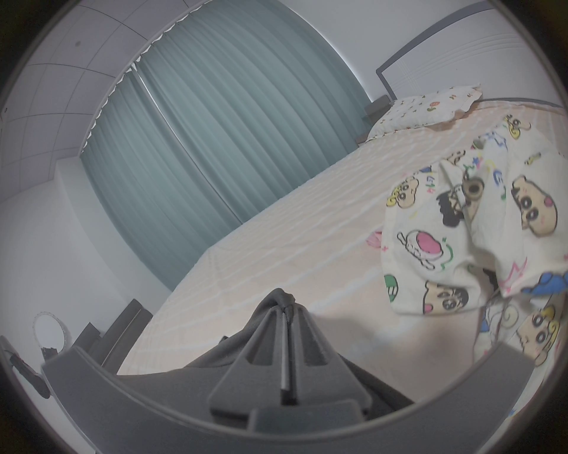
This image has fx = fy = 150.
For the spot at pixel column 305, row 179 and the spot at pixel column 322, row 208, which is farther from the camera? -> the spot at pixel column 305, row 179
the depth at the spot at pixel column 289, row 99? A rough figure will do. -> 108 cm
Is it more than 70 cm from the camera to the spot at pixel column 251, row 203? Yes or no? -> yes
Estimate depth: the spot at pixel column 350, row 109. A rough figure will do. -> 114 cm
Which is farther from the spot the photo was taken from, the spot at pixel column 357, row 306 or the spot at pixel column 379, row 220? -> the spot at pixel column 379, row 220
